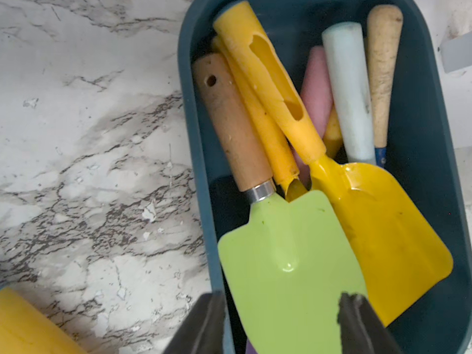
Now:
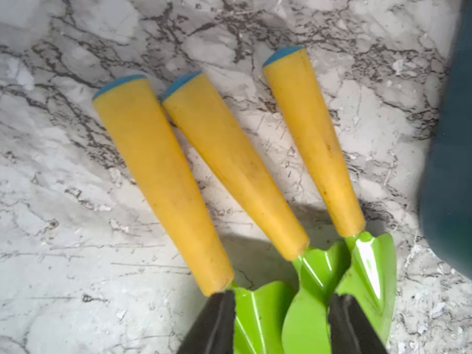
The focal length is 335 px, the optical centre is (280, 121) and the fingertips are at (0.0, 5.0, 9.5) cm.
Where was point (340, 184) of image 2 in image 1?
out of view
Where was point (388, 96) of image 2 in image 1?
[150, 248]
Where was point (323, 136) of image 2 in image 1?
out of view
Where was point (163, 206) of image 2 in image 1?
out of view
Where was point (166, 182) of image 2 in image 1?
out of view
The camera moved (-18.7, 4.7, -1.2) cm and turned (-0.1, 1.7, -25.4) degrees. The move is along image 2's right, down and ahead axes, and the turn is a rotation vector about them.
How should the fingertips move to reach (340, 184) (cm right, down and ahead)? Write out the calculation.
In image 1: out of view, so can't triangulate
Depth by eye ~ 18.1 cm
Right of the camera ~ 3.2 cm
Down from the camera ~ 3.2 cm
Offset = (right, down, depth) - fingertips = (3.2, 3.2, 18.1) - (0.0, 5.0, 9.5) = (3.2, -1.8, 8.6) cm
Between the fingers? no
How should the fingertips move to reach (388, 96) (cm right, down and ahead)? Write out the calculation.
In image 1: (150, 248)
Lens distortion: small
Corrected for the turn = (150, 248) rotated by (0.1, -1.7, 25.4) degrees = (96, 178)
Disparity in x = 96 - 388 = -292 px
Pixels from centre = 96 - 280 = -184 px
Depth = (focal length * move right - pixels from centre * move ahead) / disparity = (335 * (-18.7) - (-184) * (-1.2)) / (-292) = (-6264.5 - 220.8) / (-292) = -6485.3 / (-292) = 22.2 cm
Right of the camera ~ 7.2 cm
Down from the camera ~ -1.5 cm
Offset = (right, down, depth) - fingertips = (7.2, -1.5, 22.2) - (0.0, 5.0, 9.5) = (7.2, -6.5, 12.7) cm
Between the fingers? no
